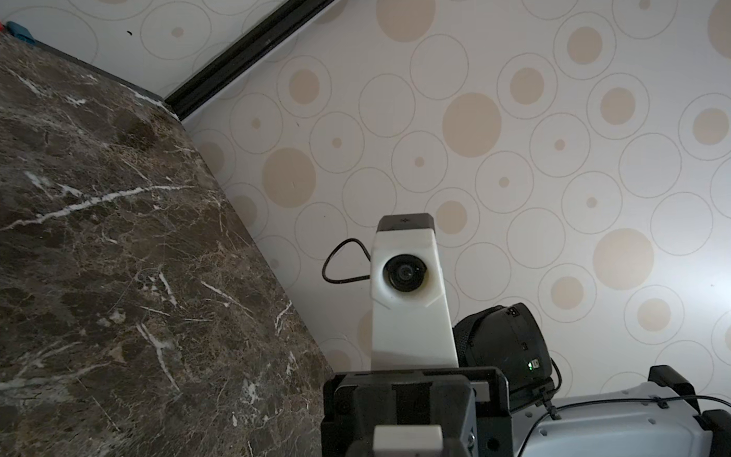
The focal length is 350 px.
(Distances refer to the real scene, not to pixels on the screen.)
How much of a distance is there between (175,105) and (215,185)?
0.179 m

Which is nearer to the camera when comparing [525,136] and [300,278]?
[525,136]

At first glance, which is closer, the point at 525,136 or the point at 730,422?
the point at 730,422

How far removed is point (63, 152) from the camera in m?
0.401

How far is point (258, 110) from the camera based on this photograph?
71.1 cm

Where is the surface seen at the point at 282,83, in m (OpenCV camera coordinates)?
(-0.150, -0.250, 0.701)

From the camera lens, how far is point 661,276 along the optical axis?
564 mm

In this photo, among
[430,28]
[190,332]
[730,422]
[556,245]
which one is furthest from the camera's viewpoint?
[430,28]

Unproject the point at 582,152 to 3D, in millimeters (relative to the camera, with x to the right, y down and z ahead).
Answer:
(385, -126, 590)

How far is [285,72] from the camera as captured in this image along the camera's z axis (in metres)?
0.699

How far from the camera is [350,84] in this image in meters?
0.674

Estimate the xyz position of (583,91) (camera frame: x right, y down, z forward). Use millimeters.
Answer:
(381, -222, 589)

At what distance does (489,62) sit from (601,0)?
0.205 metres

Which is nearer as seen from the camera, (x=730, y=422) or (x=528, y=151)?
(x=730, y=422)

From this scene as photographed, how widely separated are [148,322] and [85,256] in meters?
0.076

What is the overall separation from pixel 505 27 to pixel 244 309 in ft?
1.997

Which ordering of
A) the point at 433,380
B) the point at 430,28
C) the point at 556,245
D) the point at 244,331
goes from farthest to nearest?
the point at 430,28 → the point at 556,245 → the point at 244,331 → the point at 433,380

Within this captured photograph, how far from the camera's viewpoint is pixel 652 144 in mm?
566

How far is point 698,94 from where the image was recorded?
0.551 meters

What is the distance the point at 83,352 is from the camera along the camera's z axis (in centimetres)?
29.5

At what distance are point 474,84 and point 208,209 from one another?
0.487 metres

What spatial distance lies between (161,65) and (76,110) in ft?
0.729

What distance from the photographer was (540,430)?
0.890 feet
